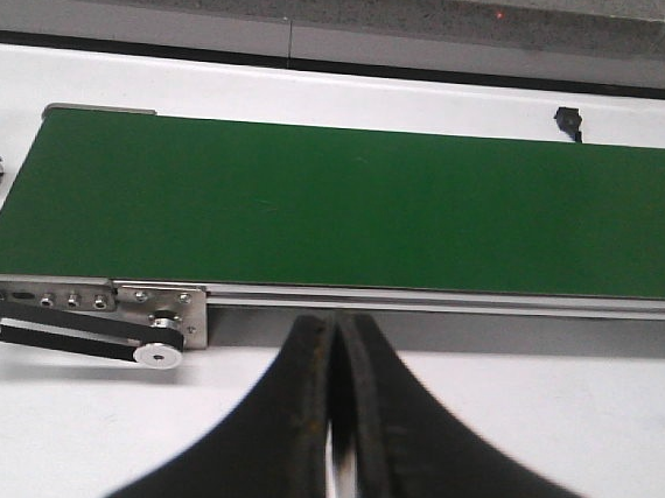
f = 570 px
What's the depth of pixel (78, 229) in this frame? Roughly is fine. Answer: 34 centimeters
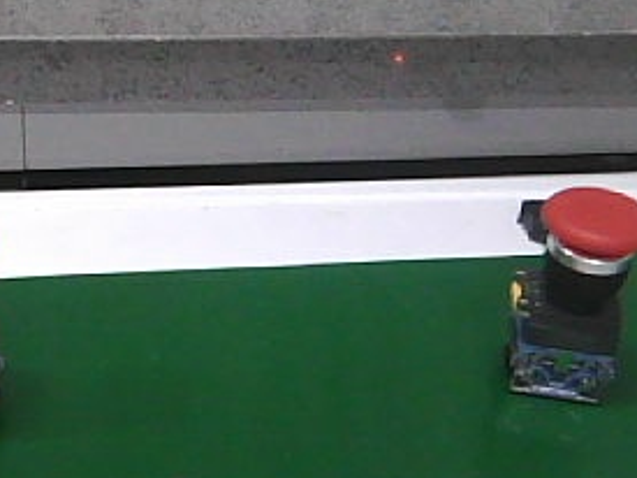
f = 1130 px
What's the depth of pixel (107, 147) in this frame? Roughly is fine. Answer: 65 centimeters
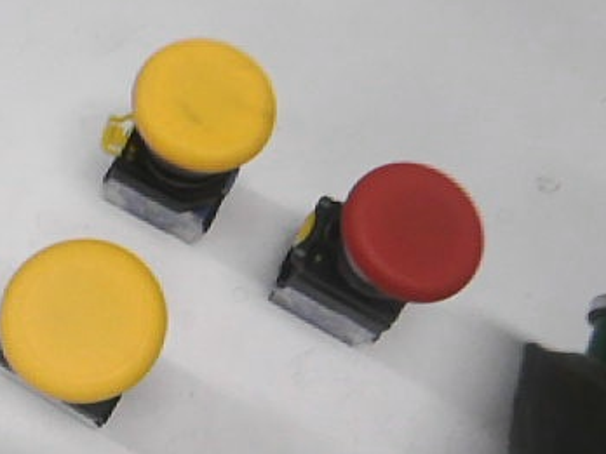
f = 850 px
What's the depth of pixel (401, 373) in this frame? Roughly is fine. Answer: 29 centimeters
